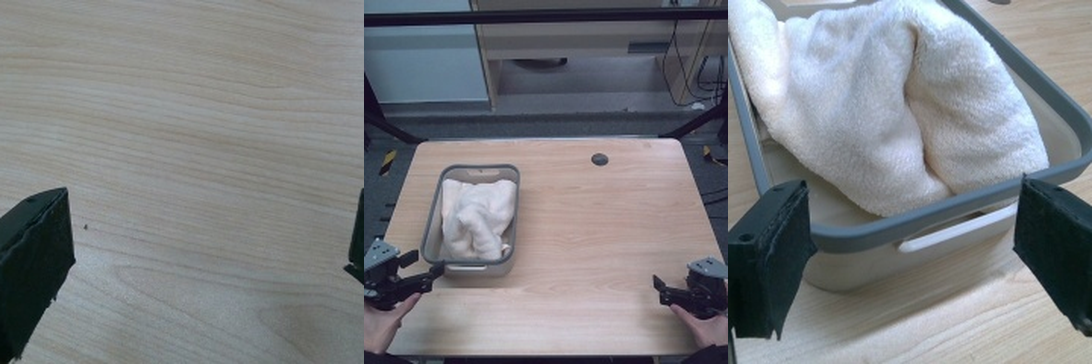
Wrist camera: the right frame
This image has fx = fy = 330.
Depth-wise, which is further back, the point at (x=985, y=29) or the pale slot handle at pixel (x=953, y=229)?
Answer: The point at (x=985, y=29) sits farther back.
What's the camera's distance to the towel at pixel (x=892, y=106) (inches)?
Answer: Approximately 6.4 in.
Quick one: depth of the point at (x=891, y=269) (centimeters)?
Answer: Estimated at 19.6 cm.
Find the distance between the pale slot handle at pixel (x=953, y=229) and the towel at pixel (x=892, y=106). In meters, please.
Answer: I get 0.074 m.
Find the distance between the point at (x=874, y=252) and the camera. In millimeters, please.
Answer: Looks like 160 mm.
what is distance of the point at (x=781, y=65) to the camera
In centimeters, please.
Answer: That's 22.3 cm.
